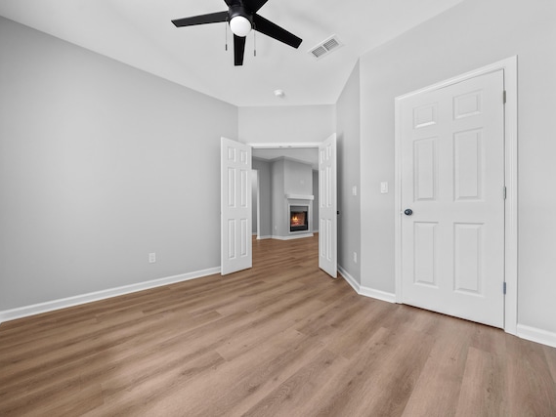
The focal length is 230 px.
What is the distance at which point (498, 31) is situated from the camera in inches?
71.1

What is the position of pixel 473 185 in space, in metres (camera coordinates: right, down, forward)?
(1.62, -0.19, 1.93)

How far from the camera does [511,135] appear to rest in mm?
1748

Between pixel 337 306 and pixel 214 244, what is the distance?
2022 millimetres

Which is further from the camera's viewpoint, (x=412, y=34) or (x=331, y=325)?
(x=412, y=34)

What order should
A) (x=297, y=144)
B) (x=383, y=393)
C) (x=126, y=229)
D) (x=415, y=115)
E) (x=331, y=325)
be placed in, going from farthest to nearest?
(x=297, y=144), (x=126, y=229), (x=415, y=115), (x=331, y=325), (x=383, y=393)

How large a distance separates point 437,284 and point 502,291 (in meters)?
0.42

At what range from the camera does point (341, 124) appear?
343 cm

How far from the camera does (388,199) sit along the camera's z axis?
240cm

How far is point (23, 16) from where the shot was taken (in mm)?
1949

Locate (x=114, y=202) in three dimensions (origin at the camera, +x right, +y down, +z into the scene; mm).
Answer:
(-1876, -66, 2535)

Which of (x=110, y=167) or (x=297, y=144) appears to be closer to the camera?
(x=110, y=167)

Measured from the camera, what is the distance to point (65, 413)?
1.03 metres

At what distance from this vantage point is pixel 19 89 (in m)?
2.00

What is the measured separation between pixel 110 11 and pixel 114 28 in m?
0.22

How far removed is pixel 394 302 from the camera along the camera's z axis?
2.33 metres

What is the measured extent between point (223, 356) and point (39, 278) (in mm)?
2028

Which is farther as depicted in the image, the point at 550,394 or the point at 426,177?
the point at 426,177

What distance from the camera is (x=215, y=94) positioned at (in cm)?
340

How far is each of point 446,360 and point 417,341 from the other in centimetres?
22

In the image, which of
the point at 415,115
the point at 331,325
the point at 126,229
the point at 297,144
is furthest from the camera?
the point at 297,144

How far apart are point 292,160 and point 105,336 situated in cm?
673

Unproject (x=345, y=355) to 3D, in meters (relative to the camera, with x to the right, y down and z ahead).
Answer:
(0.43, 0.96, 1.48)
